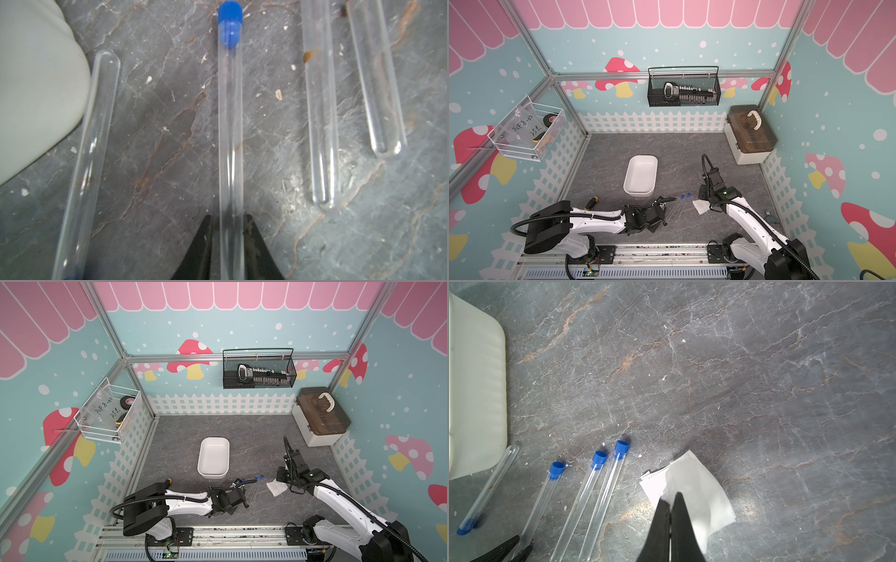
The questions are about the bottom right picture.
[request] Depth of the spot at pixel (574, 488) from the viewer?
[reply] ~22 centimeters
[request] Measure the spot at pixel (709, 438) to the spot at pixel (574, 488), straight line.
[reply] ~19 centimeters
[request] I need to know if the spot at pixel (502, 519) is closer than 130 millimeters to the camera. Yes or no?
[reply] no
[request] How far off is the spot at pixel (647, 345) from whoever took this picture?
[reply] ~20 centimeters
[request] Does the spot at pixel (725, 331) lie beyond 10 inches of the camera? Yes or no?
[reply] no
